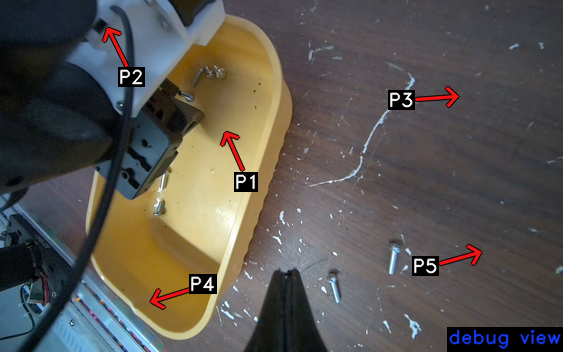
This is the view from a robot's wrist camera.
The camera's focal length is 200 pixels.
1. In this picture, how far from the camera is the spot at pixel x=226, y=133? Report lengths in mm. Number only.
215
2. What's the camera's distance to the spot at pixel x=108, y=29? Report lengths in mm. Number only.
97
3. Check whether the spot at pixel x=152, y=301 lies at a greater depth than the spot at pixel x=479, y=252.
yes
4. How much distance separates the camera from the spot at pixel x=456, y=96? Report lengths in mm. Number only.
151
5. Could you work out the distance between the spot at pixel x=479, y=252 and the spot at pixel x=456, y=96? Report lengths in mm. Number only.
112
